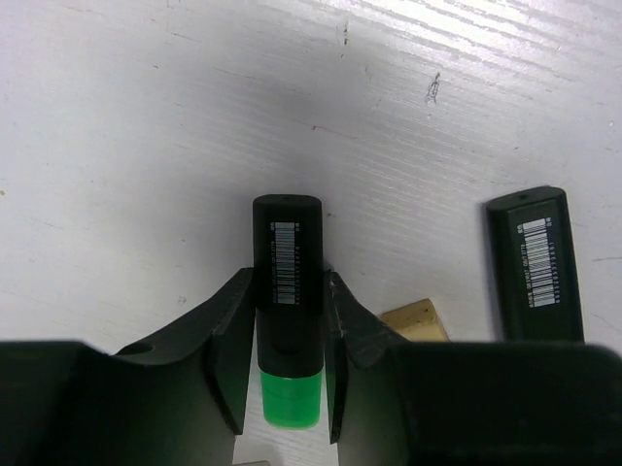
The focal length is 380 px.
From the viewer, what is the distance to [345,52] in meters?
0.115

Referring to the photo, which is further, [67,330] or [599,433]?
[67,330]

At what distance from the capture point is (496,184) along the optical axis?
0.421ft

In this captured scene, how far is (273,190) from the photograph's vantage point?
13.7 centimetres

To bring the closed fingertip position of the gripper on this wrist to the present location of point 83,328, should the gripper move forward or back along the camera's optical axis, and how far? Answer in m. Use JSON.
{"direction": "forward", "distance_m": 0.028}

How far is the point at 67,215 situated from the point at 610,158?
19.5 cm

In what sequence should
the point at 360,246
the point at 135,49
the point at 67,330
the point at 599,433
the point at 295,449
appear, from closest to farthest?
the point at 599,433 < the point at 135,49 < the point at 360,246 < the point at 67,330 < the point at 295,449

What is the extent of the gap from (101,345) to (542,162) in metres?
0.199

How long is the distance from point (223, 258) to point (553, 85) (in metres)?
0.126

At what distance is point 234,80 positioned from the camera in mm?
122

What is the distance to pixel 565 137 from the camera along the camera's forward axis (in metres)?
0.120

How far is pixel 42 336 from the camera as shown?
182 mm

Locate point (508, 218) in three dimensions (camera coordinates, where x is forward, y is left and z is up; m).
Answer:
(0.124, -0.067, 0.006)

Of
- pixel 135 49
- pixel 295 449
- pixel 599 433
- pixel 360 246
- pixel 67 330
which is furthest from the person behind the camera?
pixel 295 449

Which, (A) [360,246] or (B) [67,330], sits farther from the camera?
(B) [67,330]

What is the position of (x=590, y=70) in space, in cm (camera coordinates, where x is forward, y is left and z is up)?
(11.1, -8.4, 4.9)

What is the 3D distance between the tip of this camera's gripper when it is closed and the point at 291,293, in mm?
12

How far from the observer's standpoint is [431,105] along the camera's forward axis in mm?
119

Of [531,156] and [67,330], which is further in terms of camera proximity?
[67,330]

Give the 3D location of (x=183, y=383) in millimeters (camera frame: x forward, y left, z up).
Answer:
(55, 18, -21)

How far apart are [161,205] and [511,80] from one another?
0.126m

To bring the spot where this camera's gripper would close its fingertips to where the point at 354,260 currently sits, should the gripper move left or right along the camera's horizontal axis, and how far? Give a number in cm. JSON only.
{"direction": "right", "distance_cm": 2.5}

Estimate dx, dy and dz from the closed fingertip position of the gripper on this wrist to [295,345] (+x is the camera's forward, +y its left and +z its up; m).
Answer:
(-0.005, -0.002, -0.024)

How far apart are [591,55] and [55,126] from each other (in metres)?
0.174

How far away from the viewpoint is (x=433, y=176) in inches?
5.09

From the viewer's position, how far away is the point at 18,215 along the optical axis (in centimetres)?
15.3
